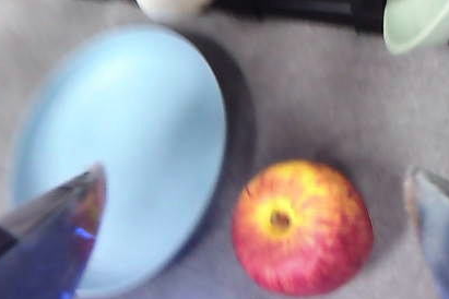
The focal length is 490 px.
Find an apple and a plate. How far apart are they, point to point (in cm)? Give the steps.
Apple: pixel (302, 223), depth ≈ 24.3 cm
Plate: pixel (132, 105), depth ≈ 40.1 cm
Gap in the image plane ≈ 13.4 cm
Depth gap = 40.1 − 24.3 = 15.8 cm
Total distance = √(gap in the image plane² + depth gap²) = √(13.4² + 15.8²) = 20.7 cm
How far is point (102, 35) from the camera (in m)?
0.45
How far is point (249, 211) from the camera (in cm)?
25.8
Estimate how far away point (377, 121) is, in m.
0.31
